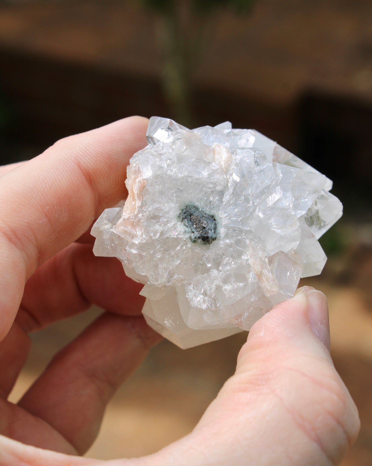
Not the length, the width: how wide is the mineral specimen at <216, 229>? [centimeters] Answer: It's about 5.0 centimeters across.
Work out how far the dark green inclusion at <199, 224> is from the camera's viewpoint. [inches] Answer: Estimated at 6.2 inches.
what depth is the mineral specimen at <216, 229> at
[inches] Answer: Its depth is about 6.2 inches.
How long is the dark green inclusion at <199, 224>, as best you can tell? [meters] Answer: 0.010 meters, roughly.
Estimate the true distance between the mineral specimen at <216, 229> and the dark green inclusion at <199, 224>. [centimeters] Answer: The distance is about 0.4 centimeters.
